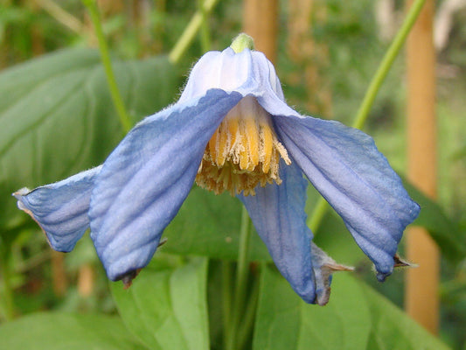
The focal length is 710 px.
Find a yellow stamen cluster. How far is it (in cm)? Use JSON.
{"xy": [242, 151], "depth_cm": 8.5}
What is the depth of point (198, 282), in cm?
10.0
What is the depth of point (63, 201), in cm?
8.0
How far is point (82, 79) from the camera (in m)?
0.126
